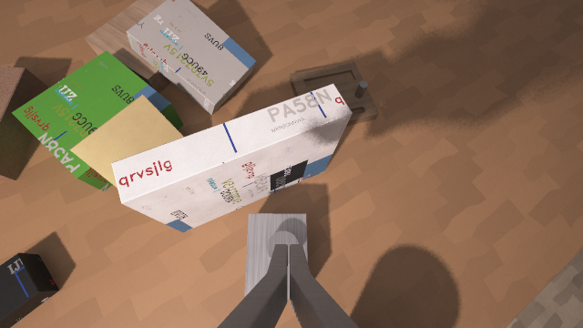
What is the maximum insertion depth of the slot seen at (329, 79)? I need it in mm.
4

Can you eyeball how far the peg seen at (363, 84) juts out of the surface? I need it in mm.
19

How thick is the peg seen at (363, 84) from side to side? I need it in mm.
10

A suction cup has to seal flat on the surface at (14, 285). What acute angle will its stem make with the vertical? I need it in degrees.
0

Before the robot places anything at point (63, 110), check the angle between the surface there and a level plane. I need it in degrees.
0

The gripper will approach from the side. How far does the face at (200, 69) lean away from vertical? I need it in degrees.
68

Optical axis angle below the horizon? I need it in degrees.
67

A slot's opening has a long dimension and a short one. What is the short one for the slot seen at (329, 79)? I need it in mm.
15

